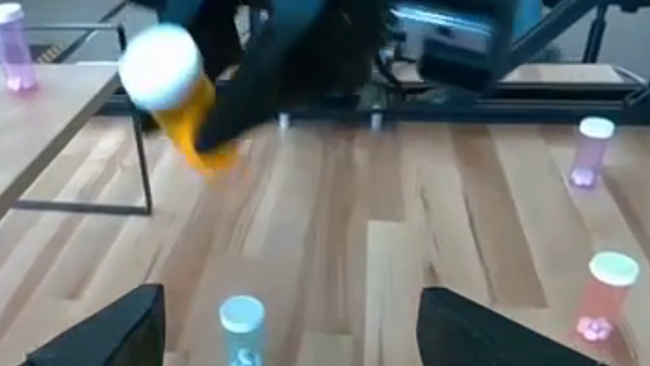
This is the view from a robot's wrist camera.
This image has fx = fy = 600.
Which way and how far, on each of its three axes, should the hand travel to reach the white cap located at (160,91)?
Left by 41 millimeters, up by 23 millimeters, forward by 112 millimeters
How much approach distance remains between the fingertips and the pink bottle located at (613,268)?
Around 251 millimeters
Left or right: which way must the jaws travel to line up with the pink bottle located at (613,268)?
Right
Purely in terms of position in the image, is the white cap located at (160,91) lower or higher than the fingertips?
Higher
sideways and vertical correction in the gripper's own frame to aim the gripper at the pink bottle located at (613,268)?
Right by 222 millimeters, down by 109 millimeters
